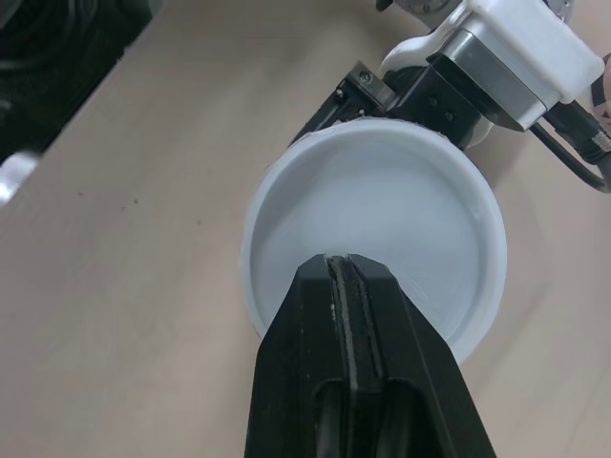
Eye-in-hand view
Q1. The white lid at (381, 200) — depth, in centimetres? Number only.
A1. 10.2

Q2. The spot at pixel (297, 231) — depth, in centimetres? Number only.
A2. 10.3

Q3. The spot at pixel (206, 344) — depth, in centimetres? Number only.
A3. 22.4

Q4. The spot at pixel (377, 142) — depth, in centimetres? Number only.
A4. 9.6

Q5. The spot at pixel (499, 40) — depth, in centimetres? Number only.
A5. 10.9

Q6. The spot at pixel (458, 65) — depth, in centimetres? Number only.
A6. 11.6

